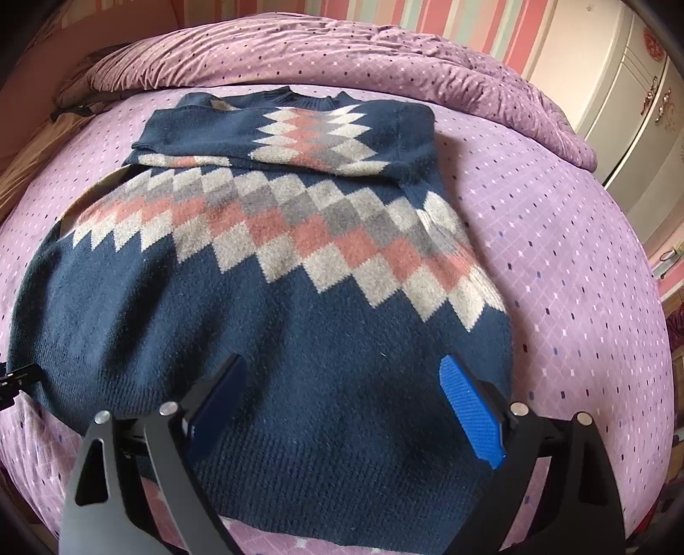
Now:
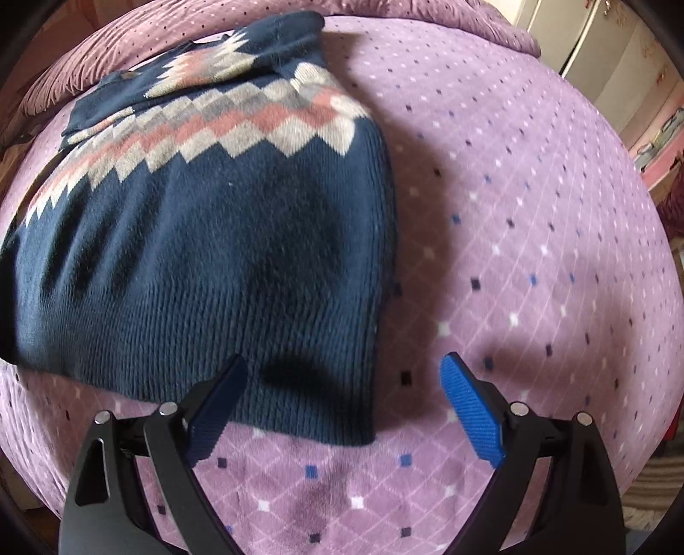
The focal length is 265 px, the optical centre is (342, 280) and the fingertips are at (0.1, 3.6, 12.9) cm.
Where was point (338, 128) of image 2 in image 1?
[465, 297]
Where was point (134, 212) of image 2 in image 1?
[252, 333]
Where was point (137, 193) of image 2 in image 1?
[252, 305]
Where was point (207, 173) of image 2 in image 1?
[348, 321]
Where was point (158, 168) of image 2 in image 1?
[277, 280]
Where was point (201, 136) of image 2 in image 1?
[330, 257]
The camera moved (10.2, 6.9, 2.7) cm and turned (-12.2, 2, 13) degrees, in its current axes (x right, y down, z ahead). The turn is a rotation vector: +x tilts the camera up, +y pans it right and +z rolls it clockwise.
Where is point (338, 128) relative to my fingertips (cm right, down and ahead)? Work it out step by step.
Match in image 1: (465, 297)
Lens distortion: too large to triangulate
Estimated depth ≈ 19.3 cm
Right of the camera ≈ -0.3 cm
Down from the camera ≈ -12.6 cm
Offset = (right, down, depth) - fingertips = (-0.3, -12.6, 19.3) - (0.1, 3.6, 12.9) = (-0.4, -16.2, 6.4) cm
Would the fingertips close on that exact spot? no
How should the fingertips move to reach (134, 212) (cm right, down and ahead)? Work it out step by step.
Match in image 1: (252, 333)
Lens distortion: too large to triangulate
Estimated depth ≈ 15.8 cm
Right of the camera ≈ -16.7 cm
Down from the camera ≈ -5.5 cm
Offset = (right, down, depth) - fingertips = (-16.7, -5.5, 15.8) - (0.1, 3.6, 12.9) = (-16.8, -9.1, 2.9) cm
Would the fingertips close on that exact spot? no
